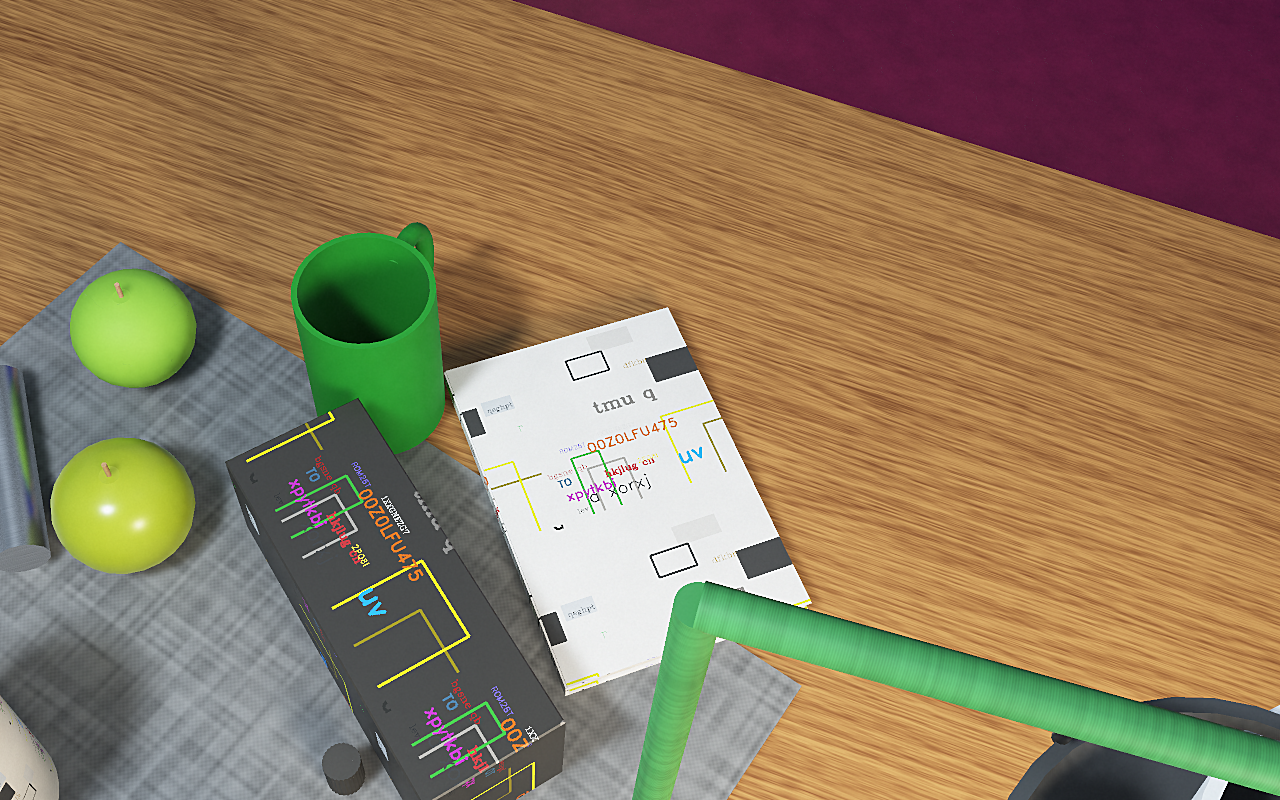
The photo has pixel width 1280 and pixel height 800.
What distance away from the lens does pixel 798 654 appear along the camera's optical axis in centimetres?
26.1

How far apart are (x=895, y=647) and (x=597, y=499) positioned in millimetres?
522

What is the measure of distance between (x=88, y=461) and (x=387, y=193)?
26.3 centimetres

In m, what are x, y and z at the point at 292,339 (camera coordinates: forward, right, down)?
(0.833, -0.196, -0.034)

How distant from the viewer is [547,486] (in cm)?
77.9

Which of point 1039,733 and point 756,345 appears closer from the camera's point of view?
point 1039,733

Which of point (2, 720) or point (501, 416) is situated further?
point (501, 416)

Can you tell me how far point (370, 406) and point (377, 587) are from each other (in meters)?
0.111

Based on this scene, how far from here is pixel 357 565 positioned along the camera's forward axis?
2.241 feet

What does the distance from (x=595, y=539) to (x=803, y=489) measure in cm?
12.1

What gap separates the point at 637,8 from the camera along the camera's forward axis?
2305mm

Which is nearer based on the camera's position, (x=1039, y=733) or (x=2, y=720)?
(x=2, y=720)

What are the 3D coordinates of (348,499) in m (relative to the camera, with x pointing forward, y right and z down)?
(0.701, -0.138, 0.047)

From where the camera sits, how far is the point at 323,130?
0.915m

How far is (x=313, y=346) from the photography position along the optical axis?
2.358 ft

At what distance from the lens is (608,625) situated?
0.740 metres

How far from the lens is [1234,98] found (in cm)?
229.0
